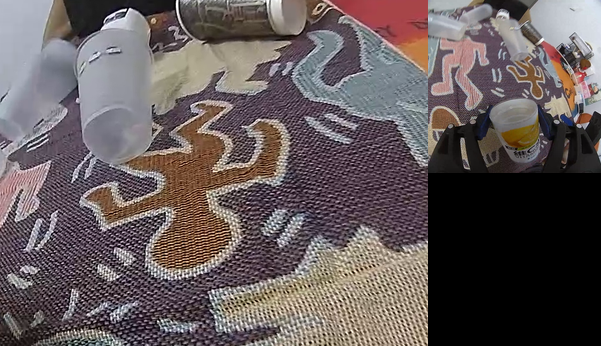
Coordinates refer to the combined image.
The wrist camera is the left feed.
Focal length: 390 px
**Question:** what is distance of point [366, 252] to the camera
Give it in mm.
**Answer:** 173 mm

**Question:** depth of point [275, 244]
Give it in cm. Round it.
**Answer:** 20 cm

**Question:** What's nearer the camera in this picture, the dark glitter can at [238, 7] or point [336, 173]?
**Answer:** point [336, 173]

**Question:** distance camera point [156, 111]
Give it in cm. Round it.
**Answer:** 37 cm

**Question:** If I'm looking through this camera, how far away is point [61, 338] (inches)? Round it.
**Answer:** 7 in

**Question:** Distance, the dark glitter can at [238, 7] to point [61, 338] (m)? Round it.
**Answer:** 0.37 m

